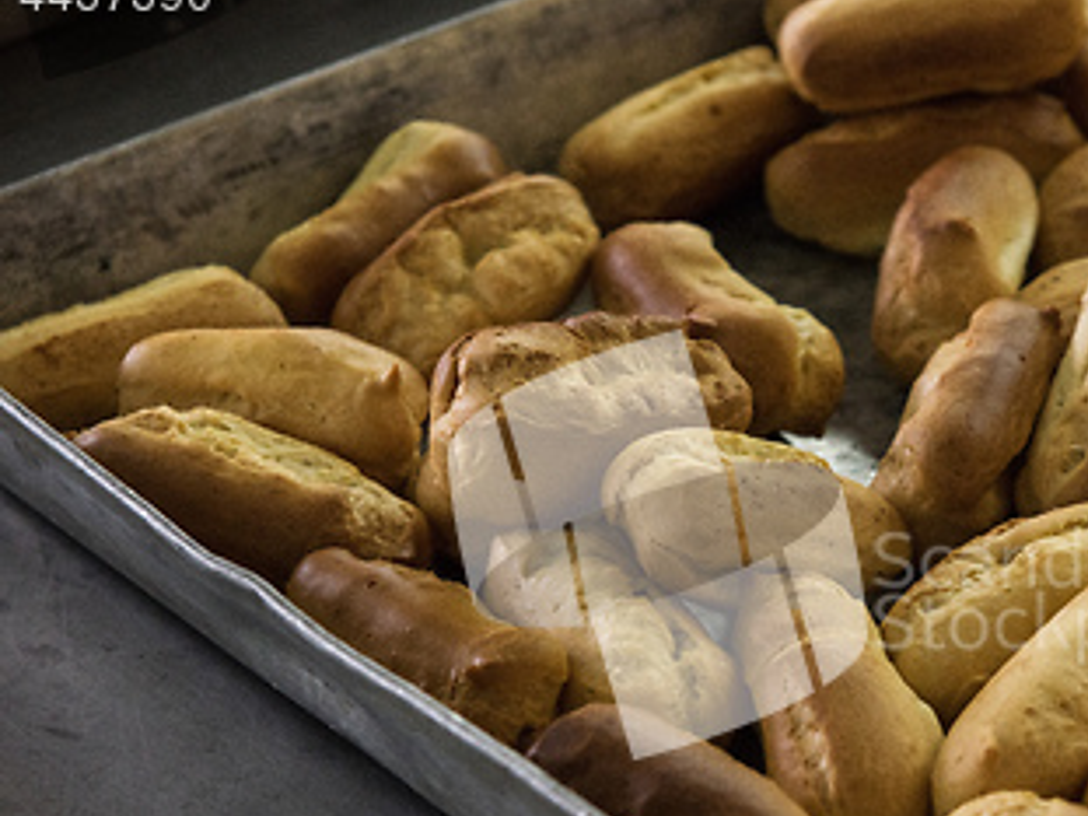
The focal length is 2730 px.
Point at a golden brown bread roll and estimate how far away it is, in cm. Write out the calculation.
Pixel: (253, 488)
Edges: (82, 432), (428, 548)
Apparent size = √((428 - 82)² + (548 - 432)²) = 365 px
Physical size ≈ 9.3 cm
Depth = focal length × physical size / apparent size = 2730 × 9.3 / 365 = 69.6 cm
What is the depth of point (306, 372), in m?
0.74
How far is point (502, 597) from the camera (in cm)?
68.1
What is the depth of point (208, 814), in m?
0.66
